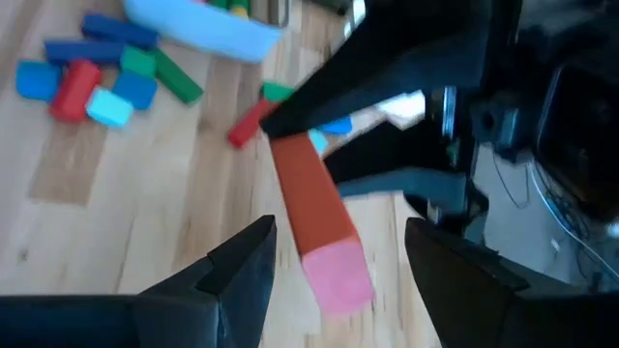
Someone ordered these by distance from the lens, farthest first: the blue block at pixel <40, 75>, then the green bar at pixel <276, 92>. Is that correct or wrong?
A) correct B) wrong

B) wrong

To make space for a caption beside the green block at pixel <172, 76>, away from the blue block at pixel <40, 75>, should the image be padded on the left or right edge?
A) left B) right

B) right

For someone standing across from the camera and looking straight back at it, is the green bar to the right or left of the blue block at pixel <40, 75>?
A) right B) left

B) left

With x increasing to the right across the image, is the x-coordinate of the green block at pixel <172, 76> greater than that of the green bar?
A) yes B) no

B) no

